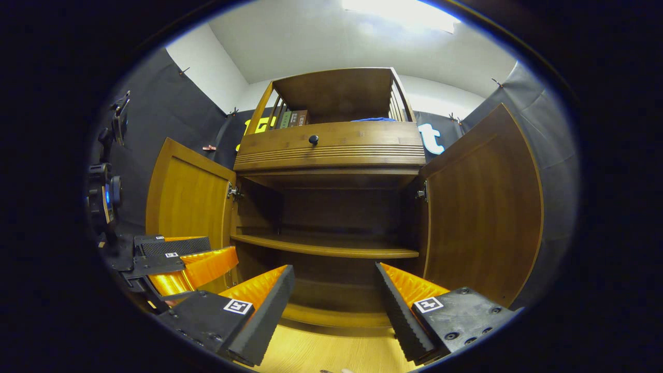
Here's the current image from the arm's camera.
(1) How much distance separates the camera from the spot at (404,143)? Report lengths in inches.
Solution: It's 15.0 inches away.
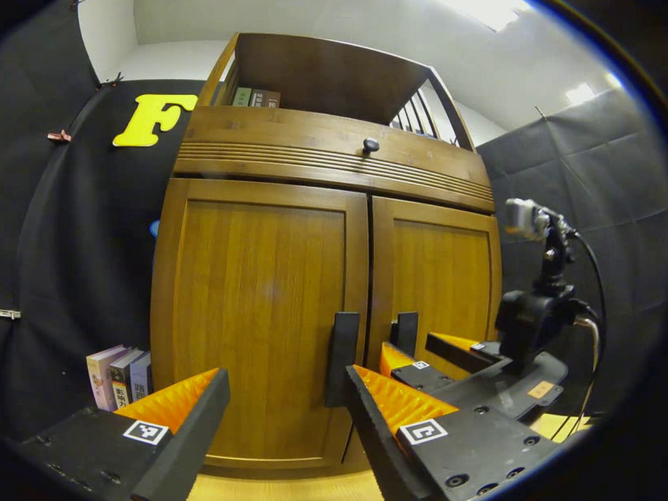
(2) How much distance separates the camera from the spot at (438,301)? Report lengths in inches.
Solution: It's 15.1 inches away.
